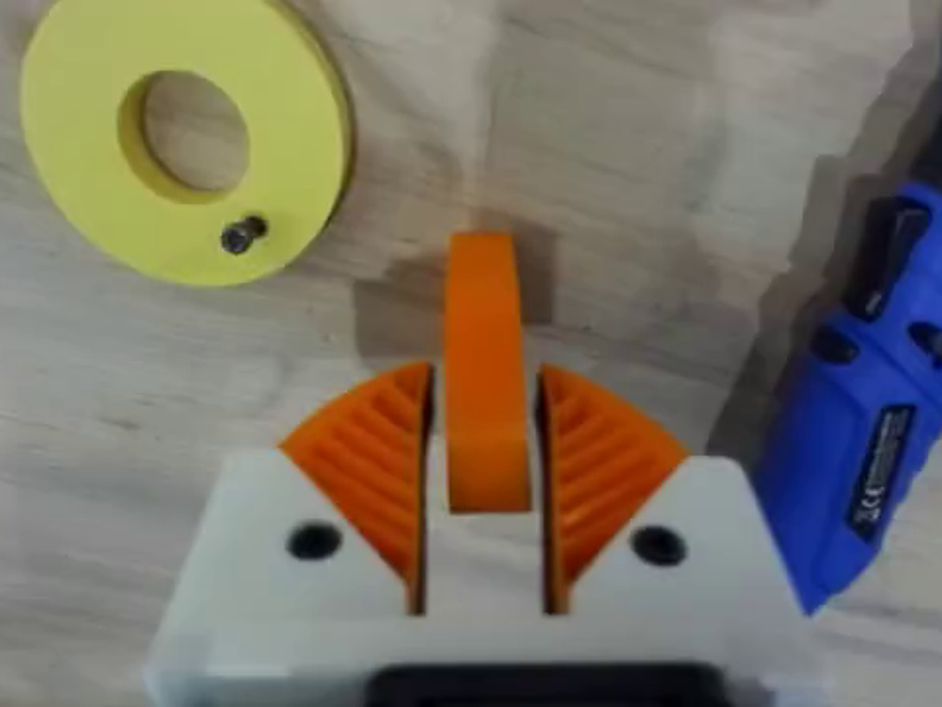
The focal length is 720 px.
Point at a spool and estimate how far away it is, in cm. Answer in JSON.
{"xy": [210, 238], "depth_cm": 21.5}
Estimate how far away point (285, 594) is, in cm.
10.4
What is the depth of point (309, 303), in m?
0.242
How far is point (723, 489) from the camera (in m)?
0.128
